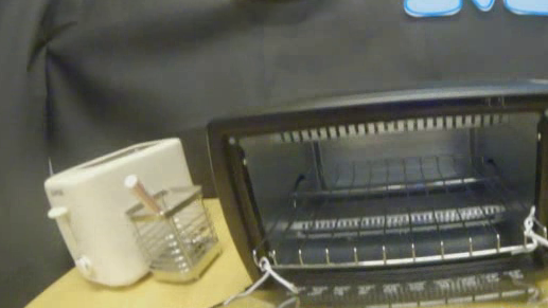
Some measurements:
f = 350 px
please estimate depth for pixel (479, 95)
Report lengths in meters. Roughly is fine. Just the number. 0.21
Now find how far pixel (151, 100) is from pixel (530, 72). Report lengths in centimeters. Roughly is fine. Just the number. 82
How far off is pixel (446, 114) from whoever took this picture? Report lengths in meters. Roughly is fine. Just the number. 0.22
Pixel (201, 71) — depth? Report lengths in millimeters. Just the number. 702
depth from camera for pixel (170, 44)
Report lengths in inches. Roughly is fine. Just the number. 28
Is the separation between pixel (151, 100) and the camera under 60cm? Nope.
